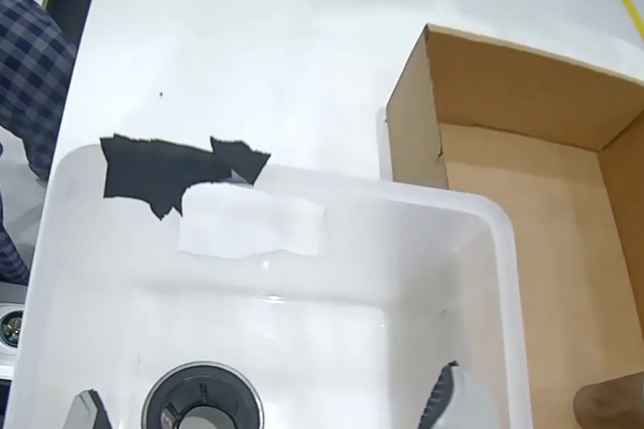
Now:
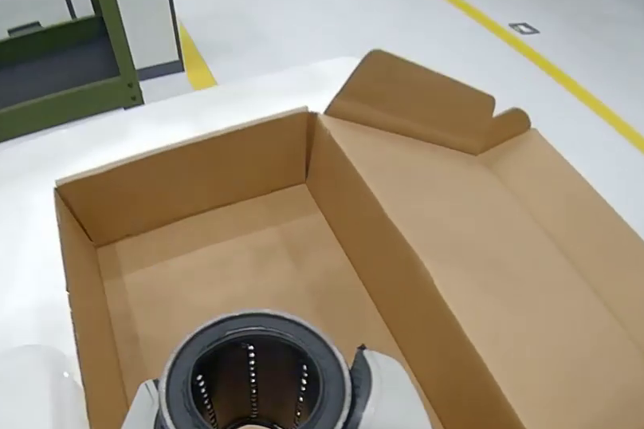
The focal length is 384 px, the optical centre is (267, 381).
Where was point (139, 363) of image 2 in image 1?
hidden
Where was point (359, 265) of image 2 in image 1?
[636, 261]
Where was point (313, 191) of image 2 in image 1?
[604, 166]
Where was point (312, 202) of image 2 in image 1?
[599, 175]
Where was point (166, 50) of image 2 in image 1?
out of view
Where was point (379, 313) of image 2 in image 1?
[636, 313]
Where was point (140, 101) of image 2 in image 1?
out of view
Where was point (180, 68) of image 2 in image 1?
out of view
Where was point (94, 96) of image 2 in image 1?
out of view
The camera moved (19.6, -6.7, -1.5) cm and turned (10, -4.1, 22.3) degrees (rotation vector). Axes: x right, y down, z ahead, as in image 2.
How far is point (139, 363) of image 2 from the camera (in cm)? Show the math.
Match in image 1: hidden, so can't triangulate
Depth: about 28.9 cm
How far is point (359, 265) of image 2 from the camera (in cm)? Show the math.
Match in image 1: (636, 261)
Lens distortion: too large to triangulate
Depth: about 30.0 cm
